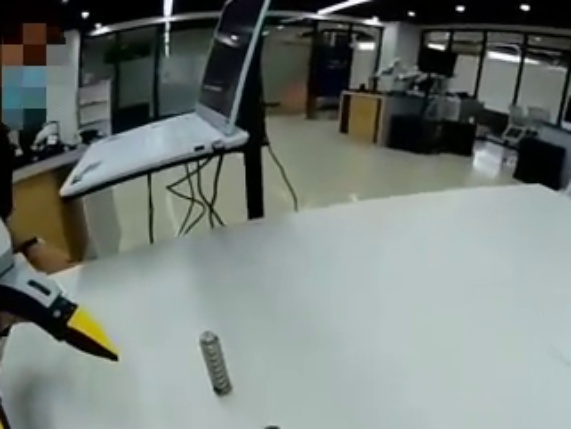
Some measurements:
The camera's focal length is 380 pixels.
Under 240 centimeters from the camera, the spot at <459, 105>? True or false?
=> false
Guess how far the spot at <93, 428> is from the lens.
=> 25.1 centimeters
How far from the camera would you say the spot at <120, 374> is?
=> 31.0 centimeters
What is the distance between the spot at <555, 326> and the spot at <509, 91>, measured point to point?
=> 640.1 centimeters
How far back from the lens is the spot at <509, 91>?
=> 531.3 centimeters
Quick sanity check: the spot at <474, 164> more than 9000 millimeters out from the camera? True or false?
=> false
